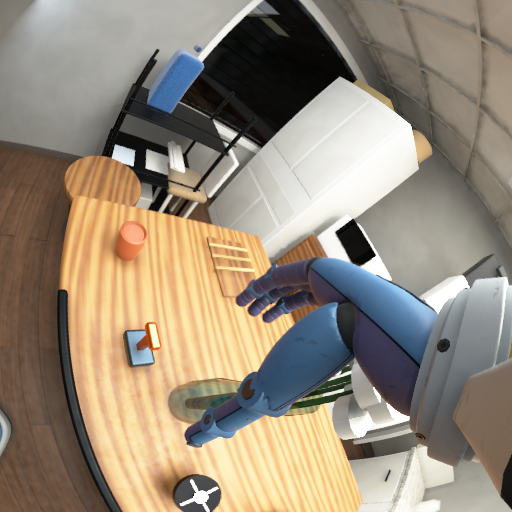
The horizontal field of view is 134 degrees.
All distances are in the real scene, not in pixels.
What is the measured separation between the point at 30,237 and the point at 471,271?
309.8cm

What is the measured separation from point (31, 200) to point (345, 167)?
2472mm

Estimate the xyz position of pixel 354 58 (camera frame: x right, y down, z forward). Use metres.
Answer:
(1.022, -2.050, 1.452)

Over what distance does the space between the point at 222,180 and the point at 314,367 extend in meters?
1.66

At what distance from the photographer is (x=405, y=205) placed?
2114 mm

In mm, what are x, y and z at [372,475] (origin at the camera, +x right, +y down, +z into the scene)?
(1080, 2036, 1080)

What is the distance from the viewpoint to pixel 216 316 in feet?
2.40

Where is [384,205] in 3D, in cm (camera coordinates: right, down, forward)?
(155.8, -61.2, 230.0)

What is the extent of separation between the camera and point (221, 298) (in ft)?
2.61

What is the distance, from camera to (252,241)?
116.1cm

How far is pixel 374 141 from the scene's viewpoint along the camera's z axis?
128.3 centimetres

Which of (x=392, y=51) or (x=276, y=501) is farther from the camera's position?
(x=392, y=51)

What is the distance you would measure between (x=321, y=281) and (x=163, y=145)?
2.27 m

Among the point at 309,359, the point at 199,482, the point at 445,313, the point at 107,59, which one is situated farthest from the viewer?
the point at 107,59

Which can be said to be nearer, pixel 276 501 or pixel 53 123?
pixel 276 501

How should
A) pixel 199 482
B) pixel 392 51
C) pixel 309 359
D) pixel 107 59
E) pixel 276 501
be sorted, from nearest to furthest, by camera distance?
1. pixel 309 359
2. pixel 199 482
3. pixel 276 501
4. pixel 107 59
5. pixel 392 51

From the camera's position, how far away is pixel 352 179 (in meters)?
1.48

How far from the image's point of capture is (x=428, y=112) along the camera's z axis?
4.448 feet

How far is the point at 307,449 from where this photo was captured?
1.986ft

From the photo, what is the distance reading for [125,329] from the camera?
489 mm

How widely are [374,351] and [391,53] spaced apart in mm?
2351

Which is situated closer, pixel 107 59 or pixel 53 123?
pixel 107 59
